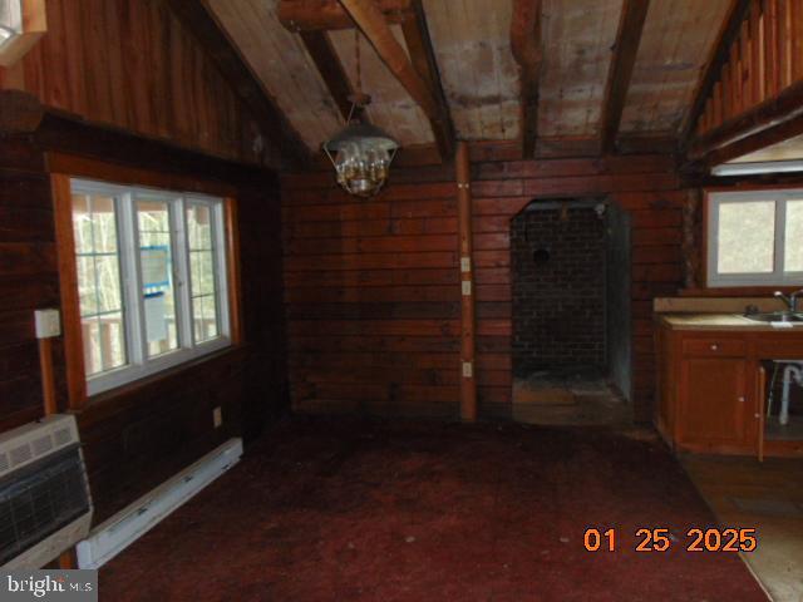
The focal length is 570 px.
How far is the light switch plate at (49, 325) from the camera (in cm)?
241.6
